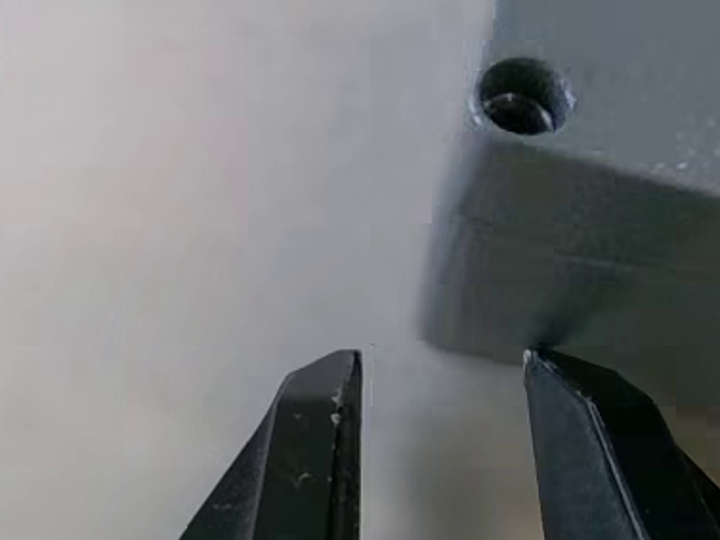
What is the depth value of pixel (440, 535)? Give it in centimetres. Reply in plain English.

The estimated depth of pixel (440, 535) from the camera is 9.5 cm.

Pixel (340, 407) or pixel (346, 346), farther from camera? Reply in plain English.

Looking at pixel (340, 407) and pixel (346, 346), the one further back is pixel (346, 346).

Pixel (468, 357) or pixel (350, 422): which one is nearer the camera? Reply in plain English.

Between pixel (468, 357) and pixel (350, 422), the one that comes first in depth is pixel (350, 422).

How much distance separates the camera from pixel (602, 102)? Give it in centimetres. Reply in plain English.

From the lens, pixel (602, 102) is about 6.4 cm away.

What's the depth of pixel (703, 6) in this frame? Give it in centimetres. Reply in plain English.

The photo places pixel (703, 6) at a depth of 6.8 cm.

